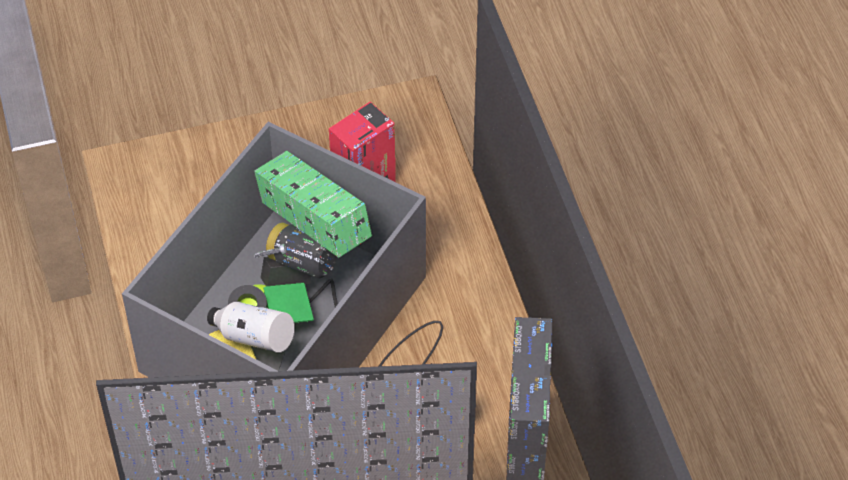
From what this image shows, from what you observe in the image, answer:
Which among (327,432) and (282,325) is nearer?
(327,432)

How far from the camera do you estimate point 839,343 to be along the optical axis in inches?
170.87

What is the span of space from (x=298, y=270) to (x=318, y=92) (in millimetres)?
1646

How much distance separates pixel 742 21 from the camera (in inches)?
193.14

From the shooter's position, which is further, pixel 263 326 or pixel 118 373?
pixel 118 373

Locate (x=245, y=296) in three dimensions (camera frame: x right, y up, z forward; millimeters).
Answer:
(-286, -90, 3192)

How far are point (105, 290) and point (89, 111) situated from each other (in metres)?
0.527

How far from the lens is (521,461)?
2.932 m

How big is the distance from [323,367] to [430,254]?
0.372 m

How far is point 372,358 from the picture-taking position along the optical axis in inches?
127.23

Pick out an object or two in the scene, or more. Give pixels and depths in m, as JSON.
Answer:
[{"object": "tile", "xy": [289, 301], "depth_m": 3.207}, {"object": "box", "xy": [529, 399], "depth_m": 2.859}]

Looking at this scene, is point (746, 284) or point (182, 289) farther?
point (746, 284)

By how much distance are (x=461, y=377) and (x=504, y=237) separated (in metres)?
0.992

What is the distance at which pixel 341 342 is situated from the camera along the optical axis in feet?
10.153

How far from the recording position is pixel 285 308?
3.198 m

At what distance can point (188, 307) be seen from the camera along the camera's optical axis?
10.709ft

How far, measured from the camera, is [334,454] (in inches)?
114.01

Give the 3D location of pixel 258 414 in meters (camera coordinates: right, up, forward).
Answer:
(-0.232, -0.245, 2.796)
